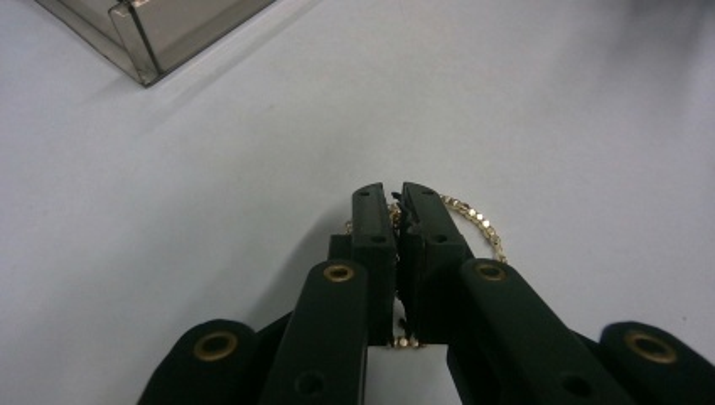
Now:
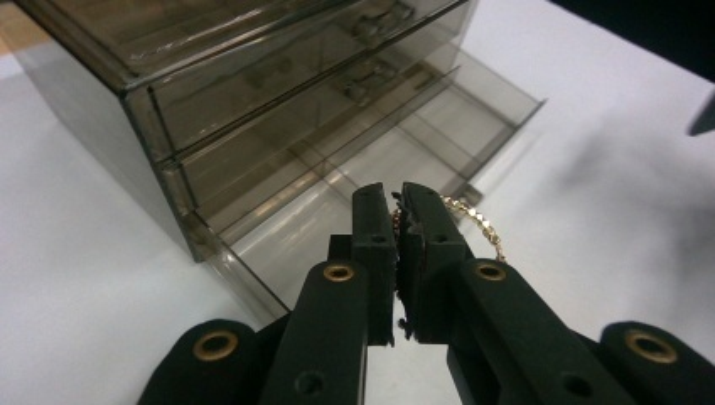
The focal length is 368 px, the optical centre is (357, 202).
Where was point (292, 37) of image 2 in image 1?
out of view
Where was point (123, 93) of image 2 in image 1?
moved
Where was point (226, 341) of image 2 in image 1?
on the gripper
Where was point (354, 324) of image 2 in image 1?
on the gripper
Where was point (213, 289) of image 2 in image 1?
[32, 21]
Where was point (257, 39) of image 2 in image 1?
out of view
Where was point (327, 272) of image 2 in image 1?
on the gripper
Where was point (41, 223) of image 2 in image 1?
out of view
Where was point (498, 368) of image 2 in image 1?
on the gripper
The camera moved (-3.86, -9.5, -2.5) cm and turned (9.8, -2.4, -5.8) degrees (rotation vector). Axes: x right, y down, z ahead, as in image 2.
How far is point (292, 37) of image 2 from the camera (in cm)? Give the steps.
Match in image 1: out of view, so can't triangulate
Depth ≈ 13.6 cm
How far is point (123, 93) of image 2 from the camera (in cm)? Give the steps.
Match in image 1: it moved, so can't triangulate
Depth ≈ 9.7 cm
